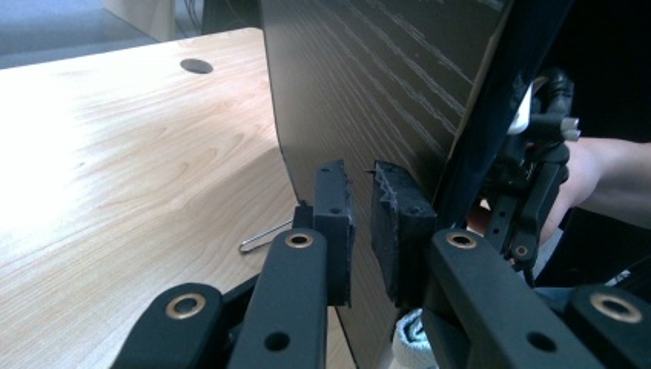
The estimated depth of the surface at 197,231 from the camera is 30.6 cm.
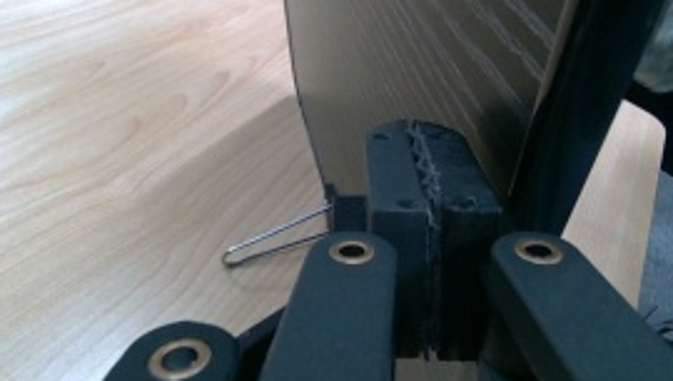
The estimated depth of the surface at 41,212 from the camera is 30.1 cm.
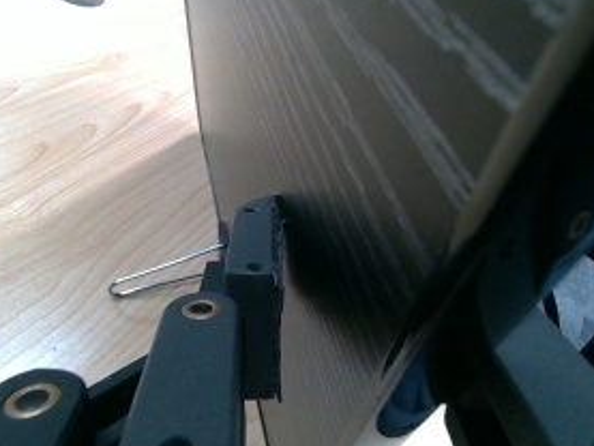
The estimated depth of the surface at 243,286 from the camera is 8.4 cm.
